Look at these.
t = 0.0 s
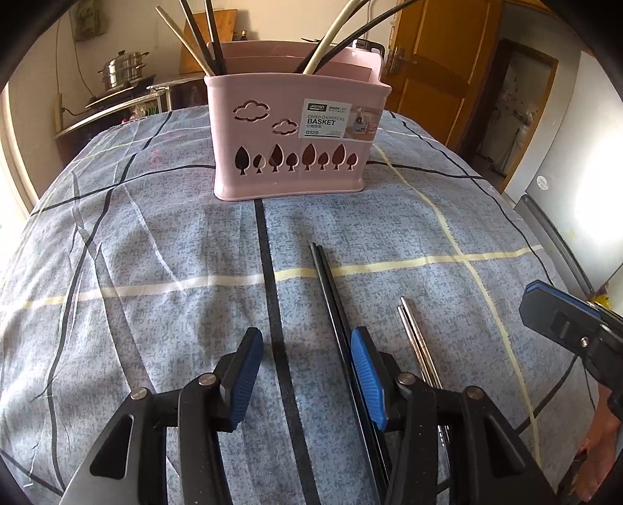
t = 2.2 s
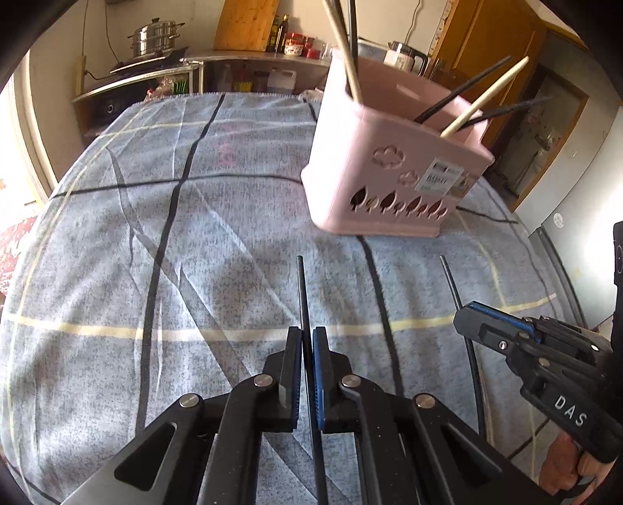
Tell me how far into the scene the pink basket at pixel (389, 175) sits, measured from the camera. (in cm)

16.0

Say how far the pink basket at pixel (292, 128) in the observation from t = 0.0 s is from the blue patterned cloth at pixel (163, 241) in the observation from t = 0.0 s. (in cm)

13.0

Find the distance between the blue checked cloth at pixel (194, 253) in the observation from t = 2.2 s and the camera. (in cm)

16.0

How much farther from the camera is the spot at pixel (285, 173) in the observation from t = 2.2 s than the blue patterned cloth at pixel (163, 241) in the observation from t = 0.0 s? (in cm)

7.4

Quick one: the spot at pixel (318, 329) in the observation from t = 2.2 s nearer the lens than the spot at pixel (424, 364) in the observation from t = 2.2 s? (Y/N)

Y

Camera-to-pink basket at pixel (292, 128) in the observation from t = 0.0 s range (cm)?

16.1

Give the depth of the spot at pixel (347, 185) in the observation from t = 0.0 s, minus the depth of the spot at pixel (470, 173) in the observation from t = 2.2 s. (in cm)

5.7

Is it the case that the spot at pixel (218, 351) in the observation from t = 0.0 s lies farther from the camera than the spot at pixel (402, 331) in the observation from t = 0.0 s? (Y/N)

N

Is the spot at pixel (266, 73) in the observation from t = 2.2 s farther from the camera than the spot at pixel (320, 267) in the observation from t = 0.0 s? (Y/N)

Y

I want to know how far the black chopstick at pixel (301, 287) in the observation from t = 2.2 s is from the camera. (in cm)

15.1

